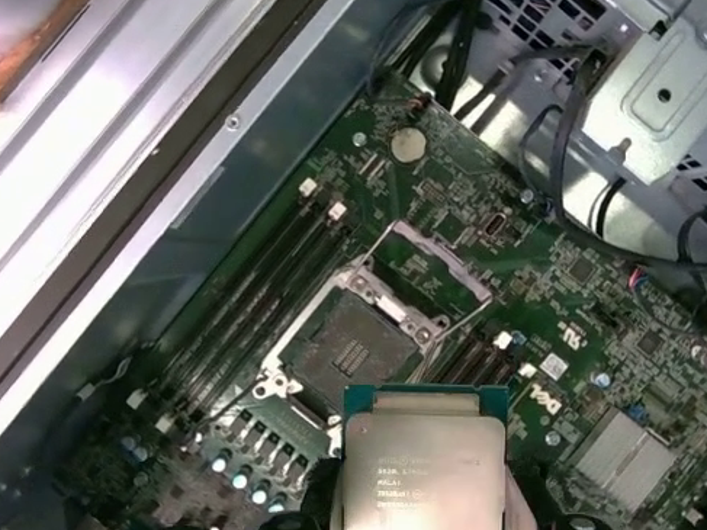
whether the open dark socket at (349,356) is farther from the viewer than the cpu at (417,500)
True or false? true
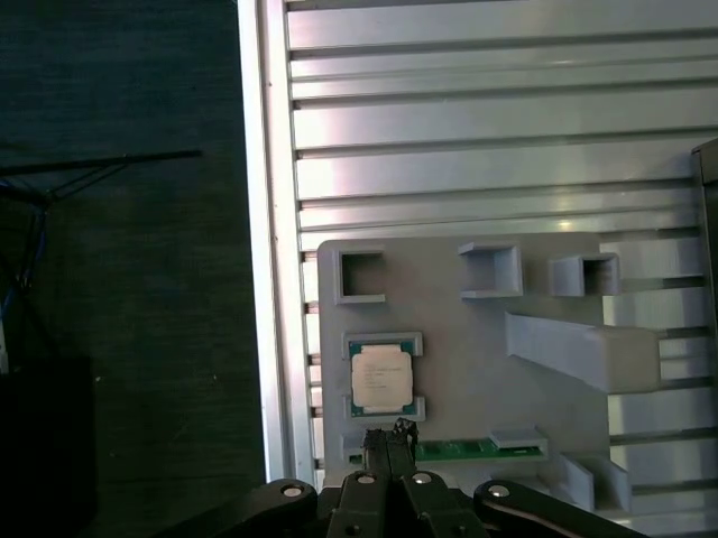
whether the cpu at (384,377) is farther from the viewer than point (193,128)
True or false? false
